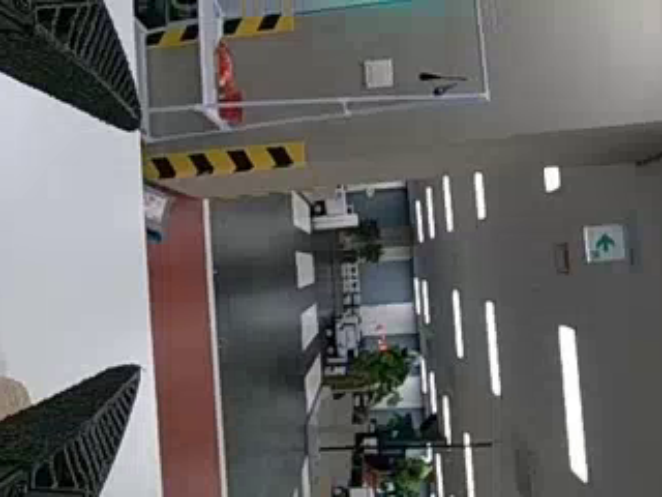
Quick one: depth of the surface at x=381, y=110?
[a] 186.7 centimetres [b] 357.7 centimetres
[a]
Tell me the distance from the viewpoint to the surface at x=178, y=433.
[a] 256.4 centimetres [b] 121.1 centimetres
[a]
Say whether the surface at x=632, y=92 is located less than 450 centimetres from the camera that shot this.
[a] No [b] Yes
[b]
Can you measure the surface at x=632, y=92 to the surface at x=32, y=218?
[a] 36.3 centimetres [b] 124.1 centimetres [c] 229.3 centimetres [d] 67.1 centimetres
[c]
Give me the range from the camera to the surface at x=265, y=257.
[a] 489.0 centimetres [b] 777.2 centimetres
[a]
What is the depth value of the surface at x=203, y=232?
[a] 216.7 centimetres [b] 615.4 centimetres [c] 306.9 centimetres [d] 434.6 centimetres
[c]
